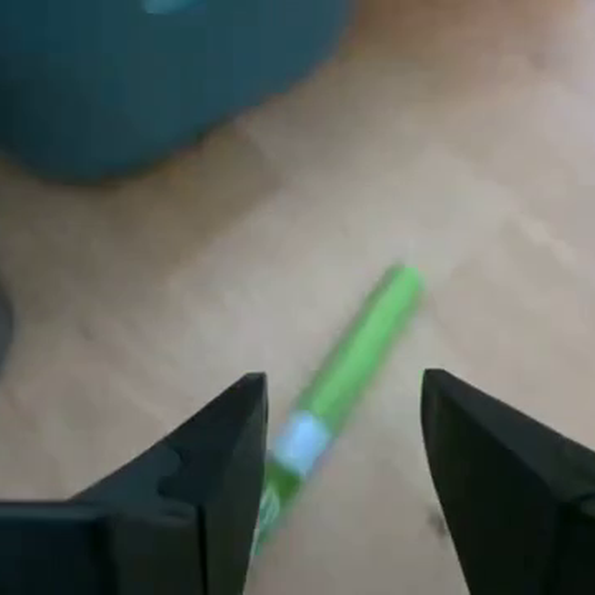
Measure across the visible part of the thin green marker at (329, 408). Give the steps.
Actual size: about 1.3 cm
Edges: (303, 392), (345, 419)
Apparent size = sqrt((345 - 303)^2 + (419 - 392)^2) = 50 px
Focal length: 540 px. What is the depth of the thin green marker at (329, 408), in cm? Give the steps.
Depth = focal length * actual size / apparent size = 540 * 1.3 / 50 = 14.0 cm
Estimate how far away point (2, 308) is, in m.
0.141
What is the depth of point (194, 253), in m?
0.152
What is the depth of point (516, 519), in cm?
6.8
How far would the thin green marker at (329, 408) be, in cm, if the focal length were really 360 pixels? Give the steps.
Depth = focal length * actual size / apparent size = 360 * 1.3 / 50 = 9.4 cm
